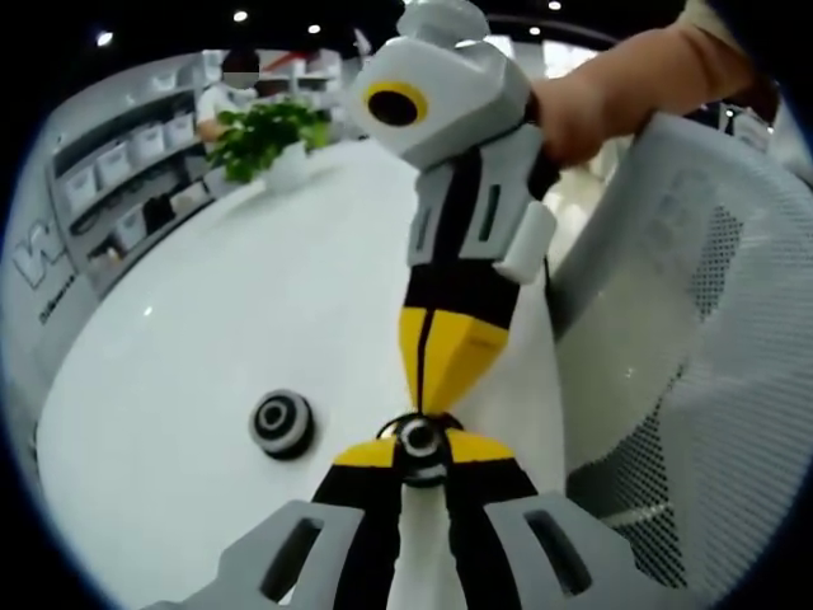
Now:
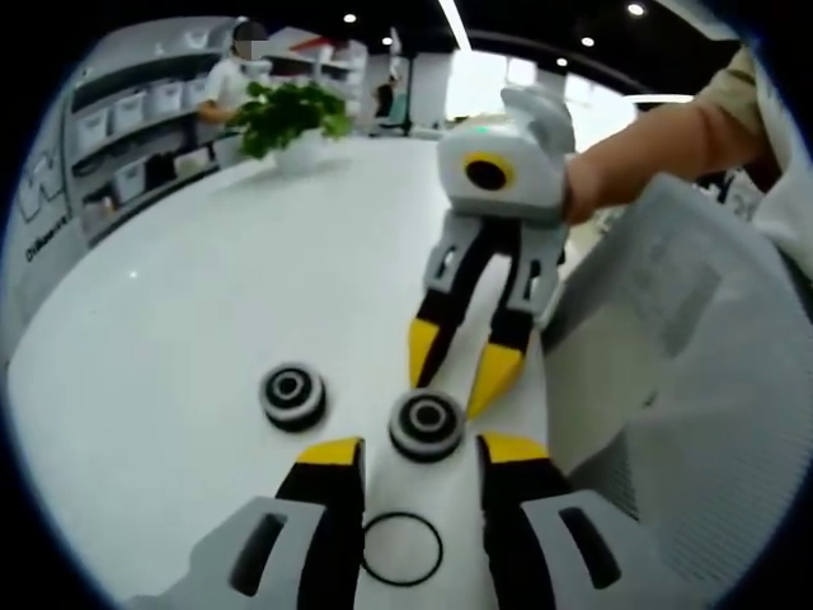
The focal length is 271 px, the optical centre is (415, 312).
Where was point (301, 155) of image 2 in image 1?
[288, 171]
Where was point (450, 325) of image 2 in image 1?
moved
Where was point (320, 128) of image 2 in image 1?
[301, 142]
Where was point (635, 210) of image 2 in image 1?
[637, 158]
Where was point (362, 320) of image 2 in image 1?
[352, 331]
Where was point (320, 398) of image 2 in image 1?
[307, 423]
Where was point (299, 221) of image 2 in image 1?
[289, 238]
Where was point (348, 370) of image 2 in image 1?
[339, 388]
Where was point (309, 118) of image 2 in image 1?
[287, 134]
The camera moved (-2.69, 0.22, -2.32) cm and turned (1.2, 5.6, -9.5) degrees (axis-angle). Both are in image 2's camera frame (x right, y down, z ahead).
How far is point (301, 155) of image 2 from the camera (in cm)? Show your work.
Same point in image 1: (288, 171)
Lens distortion: too large to triangulate
Estimated depth: about 61.0 cm
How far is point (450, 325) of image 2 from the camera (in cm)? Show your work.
Same point in image 1: it moved, so can't triangulate
Estimated depth: about 17.4 cm
